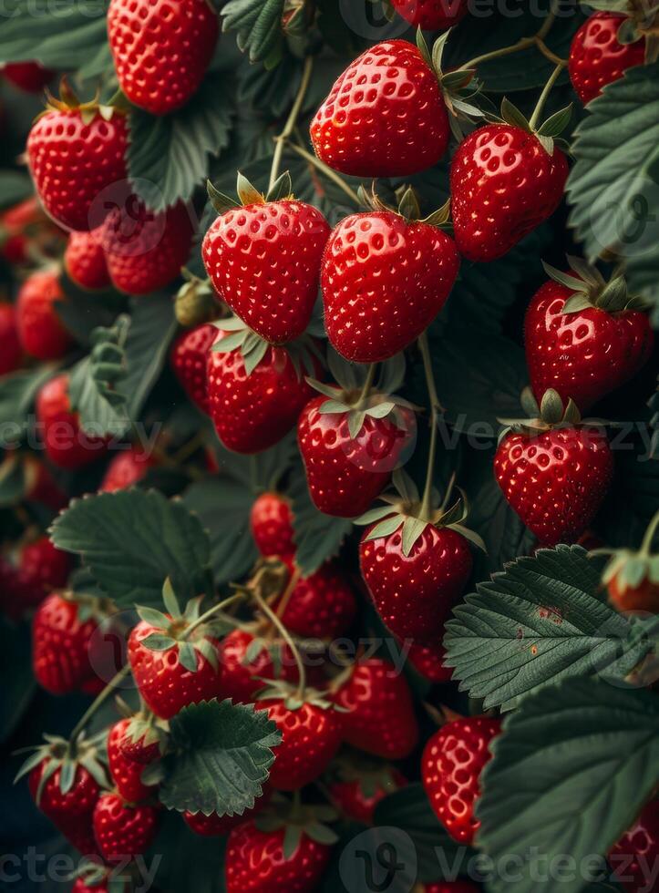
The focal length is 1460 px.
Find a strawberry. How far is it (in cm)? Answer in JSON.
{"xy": [267, 261], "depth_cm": 36.7}
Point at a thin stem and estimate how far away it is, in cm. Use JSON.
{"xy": [291, 119], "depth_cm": 39.7}
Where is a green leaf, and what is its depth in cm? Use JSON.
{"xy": [137, 544], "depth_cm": 44.2}
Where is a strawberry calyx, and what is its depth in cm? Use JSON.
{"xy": [415, 514], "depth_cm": 38.4}
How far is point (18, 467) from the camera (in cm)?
56.5
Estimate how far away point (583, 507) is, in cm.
36.3
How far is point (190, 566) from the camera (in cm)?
43.8
